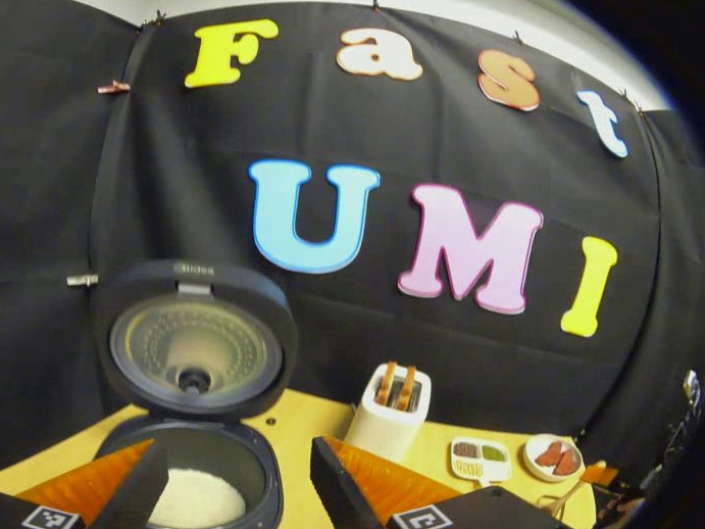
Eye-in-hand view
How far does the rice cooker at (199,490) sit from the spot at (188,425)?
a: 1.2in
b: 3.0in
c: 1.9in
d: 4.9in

d: 4.9in

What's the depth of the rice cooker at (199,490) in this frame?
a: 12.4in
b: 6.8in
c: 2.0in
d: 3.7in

a: 12.4in

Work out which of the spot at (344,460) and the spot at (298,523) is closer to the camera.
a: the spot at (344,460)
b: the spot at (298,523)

a: the spot at (344,460)

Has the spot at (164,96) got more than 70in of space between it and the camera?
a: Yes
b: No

b: No

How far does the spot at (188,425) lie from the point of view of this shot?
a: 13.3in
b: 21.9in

a: 13.3in

